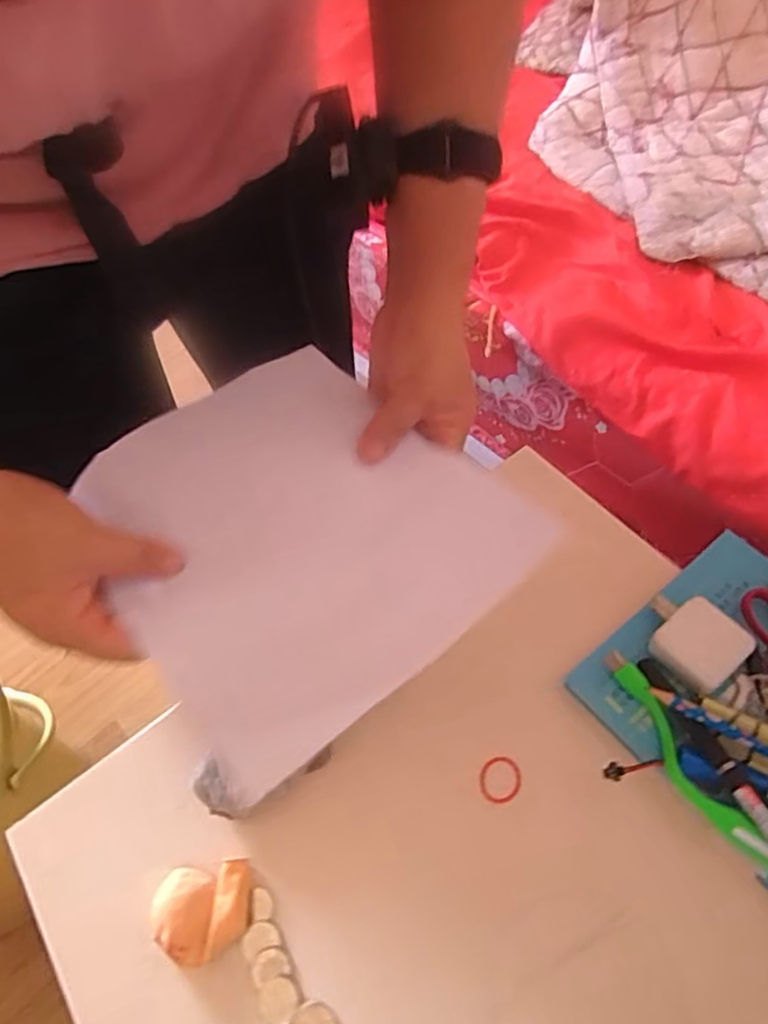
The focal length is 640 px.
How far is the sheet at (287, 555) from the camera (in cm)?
35.8
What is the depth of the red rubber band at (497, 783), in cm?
42.5
